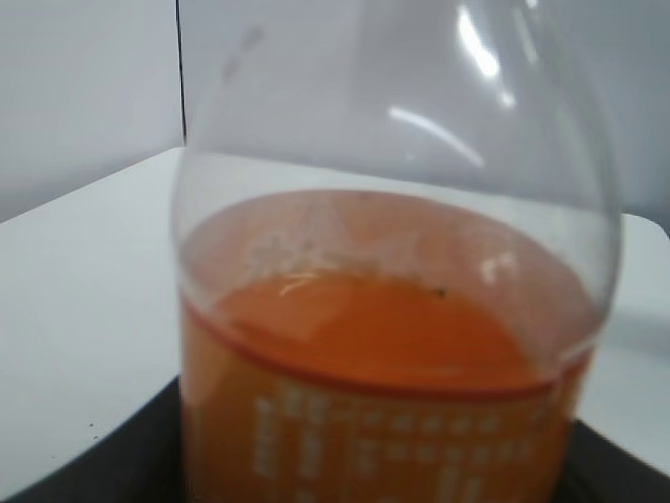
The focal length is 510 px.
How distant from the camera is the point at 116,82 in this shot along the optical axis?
604 mm

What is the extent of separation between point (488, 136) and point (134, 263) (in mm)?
389

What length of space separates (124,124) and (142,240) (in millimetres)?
257

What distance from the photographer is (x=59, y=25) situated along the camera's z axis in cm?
52.0

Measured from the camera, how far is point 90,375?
285mm

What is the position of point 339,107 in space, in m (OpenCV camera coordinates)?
(0.005, -0.146, 0.591)

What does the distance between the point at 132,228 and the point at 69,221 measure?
6.2cm

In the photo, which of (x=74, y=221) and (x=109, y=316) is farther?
(x=74, y=221)

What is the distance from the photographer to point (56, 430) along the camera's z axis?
0.822 ft

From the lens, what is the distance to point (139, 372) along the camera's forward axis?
287 mm

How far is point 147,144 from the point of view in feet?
2.20

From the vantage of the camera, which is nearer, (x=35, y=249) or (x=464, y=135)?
(x=35, y=249)

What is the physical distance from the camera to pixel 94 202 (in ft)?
1.66

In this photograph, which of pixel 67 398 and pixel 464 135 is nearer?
pixel 67 398

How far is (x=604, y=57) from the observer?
0.56 metres

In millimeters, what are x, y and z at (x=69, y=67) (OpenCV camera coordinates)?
(-276, -173, 540)

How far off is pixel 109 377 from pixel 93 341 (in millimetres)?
39

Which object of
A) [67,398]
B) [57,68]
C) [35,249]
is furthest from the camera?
[57,68]

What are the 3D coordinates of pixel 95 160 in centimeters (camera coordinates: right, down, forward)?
(-27.5, -8.5, 59.7)

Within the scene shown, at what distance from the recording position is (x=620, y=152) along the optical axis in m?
0.59

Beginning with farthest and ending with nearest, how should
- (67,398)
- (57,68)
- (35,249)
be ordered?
(57,68) > (35,249) > (67,398)

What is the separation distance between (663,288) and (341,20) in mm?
437

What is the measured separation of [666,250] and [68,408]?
494 mm
